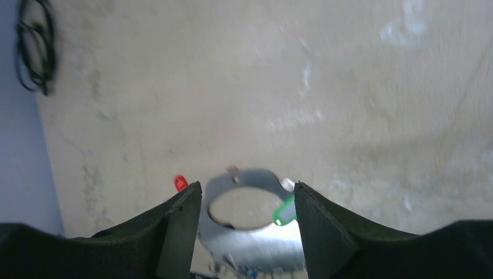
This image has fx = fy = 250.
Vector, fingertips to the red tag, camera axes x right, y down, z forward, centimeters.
(-9.9, 2.5, 20.2)
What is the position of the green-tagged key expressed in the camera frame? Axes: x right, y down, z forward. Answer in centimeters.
(3.5, 7.5, 26.3)
